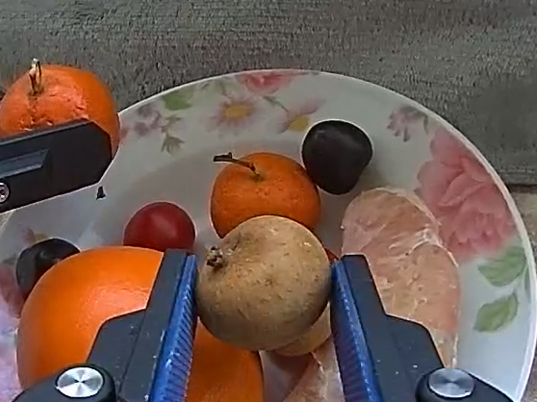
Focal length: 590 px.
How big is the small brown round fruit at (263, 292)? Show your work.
Physical size ~ 2.8 cm
Edge pixels: (260, 351), (269, 214)
Size in the image = sqrt((269 - 260)**2 + (351 - 214)**2) = 137 px
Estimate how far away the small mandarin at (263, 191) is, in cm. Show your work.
Physical size ~ 3.5 cm
Edge pixels: (210, 196), (316, 187)
Size in the image = sqrt((316 - 210)**2 + (196 - 187)**2) = 106 px
Distance = focal length * physical size / size in the image = 590 * 3.5 / 106 = 19.5 cm
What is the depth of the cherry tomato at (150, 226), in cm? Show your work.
Physical size ~ 2.4 cm
Edge pixels: (126, 226), (194, 226)
Size in the image = 194 - 126 = 68 px
Distance = focal length * physical size / size in the image = 590 * 2.4 / 68 = 20.8 cm
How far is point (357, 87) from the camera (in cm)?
21.3
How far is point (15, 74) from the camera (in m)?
0.271
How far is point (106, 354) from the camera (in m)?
0.087
